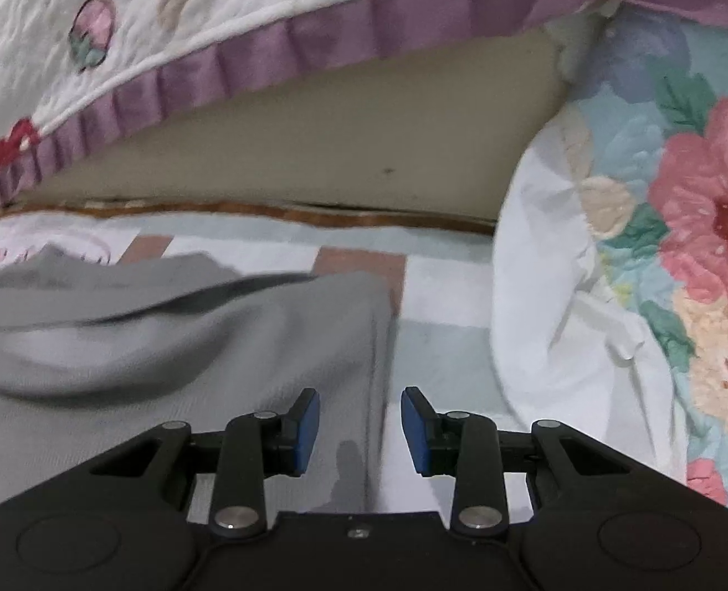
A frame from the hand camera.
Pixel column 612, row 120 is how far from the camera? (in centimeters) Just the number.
22.3
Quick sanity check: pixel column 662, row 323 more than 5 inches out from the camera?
Yes
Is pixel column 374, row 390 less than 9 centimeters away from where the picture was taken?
No
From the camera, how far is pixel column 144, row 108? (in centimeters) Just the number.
29.0
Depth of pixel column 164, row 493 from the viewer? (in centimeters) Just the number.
6.1
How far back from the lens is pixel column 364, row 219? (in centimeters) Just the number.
34.9
